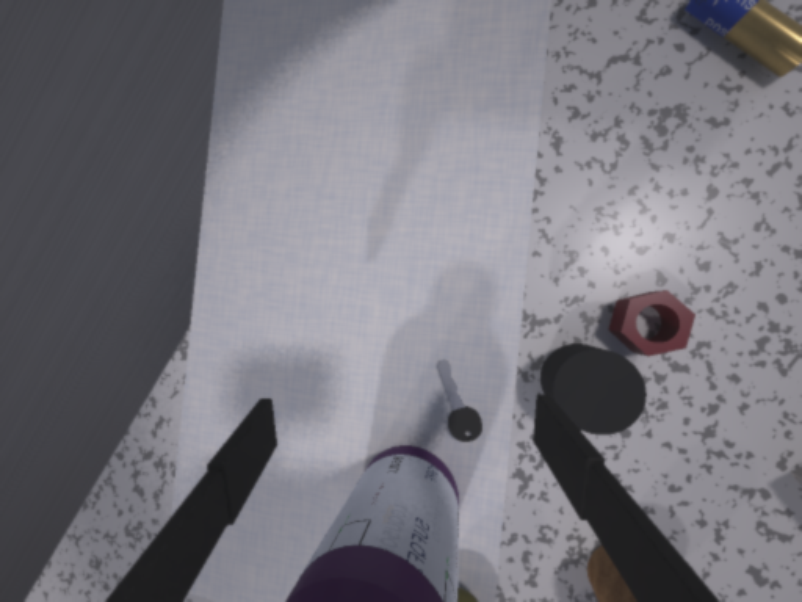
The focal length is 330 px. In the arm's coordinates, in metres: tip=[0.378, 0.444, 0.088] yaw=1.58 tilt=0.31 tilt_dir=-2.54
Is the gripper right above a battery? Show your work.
Battery: at (754, 30)
Where the gripper would land: (428, 374)
Gap right in the picture ≈ 0.177 m
Gap up in the picture ≈ 0.186 m
Picture right, in the arm's axes = (cos(yaw), sin(yaw)) = (cos(1.58), sin(1.58)) = (-0.009, 1.000)
Picture up, in the arm's axes = (-sin(yaw), cos(yaw)) = (-1.000, -0.009)
Move = gap right × picture right + gap up × picture up = 0.177 × (-0.009, 1.000) + 0.186 × (-1.000, -0.009) = (-0.188, 0.175) m
New position = tip + move = (0.378, 0.444) + (-0.188, 0.175) = (0.190, 0.619) m
Distance to move = √((-0.188)² + 0.175²) = 0.257 m
Lined up (within 0.02 m)? 0.257 ≥ 0.02, so no
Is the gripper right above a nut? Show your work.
Nut: at (668, 331)
Where the gripper would land: (428, 374)
Gap right in the picture ≈ 0.134 m
Gap up in the picture ≈ 0.028 m
Picture right, in the arm's axes = (cos(yaw), sin(yaw)) = (cos(1.58), sin(1.58)) = (-0.009, 1.000)
Picture up, in the arm's axes = (-sin(yaw), cos(yaw)) = (-1.000, -0.009)
Move = gap right × picture right + gap up × picture up = 0.134 × (-0.009, 1.000) + 0.028 × (-1.000, -0.009) = (-0.029, 0.134) m
New position = tip + move = (0.378, 0.444) + (-0.029, 0.134) = (0.349, 0.578) m
Distance to move = √((-0.029)² + 0.134²) = 0.137 m
Lined up (within 0.02 m)? 0.137 ≥ 0.02, so no
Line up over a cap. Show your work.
Cap: at (594, 388)
Where the gripper would land: (428, 374)
Gap right in the picture ≈ 0.088 m
Gap up in the picture ≈ 0.000 m
Picture right, in the arm's axes = (cos(yaw), sin(yaw)) = (cos(1.58), sin(1.58)) = (-0.009, 1.000)
Picture up, in the arm's axes = (-sin(yaw), cos(yaw)) = (-1.000, -0.009)
Move = gap right × picture right + gap up × picture up = 0.088 × (-0.009, 1.000) + 0.000 × (-1.000, -0.009) = (-0.001, 0.088) m
New position = tip + move = (0.378, 0.444) + (-0.001, 0.088) = (0.377, 0.532) m
Distance to move = √((-0.001)² + 0.088²) = 0.088 m
Already lined up (within 0.02 m)? 0.088 ≥ 0.02, so no
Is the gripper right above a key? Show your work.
Key: at (459, 413)
Where the gripper would land: (428, 374)
Gap right in the picture ≈ 0.019 m
Gap up in the picture ≈ -0.023 m
Picture right, in the arm's axes = (cos(yaw), sin(yaw)) = (cos(1.58), sin(1.58)) = (-0.009, 1.000)
Picture up, in the arm's axes = (-sin(yaw), cos(yaw)) = (-1.000, -0.009)
Move = gap right × picture right + gap up × picture up = 0.019 × (-0.009, 1.000) + (-0.023) × (-1.000, -0.009) = (0.023, 0.019) m
New position = tip + move = (0.378, 0.444) + (0.023, 0.019) = (0.401, 0.463) m
Distance to move = √(0.023² + 0.019²) = 0.030 m
Lined up (within 0.02 m)? 0.030 ≥ 0.02, so no
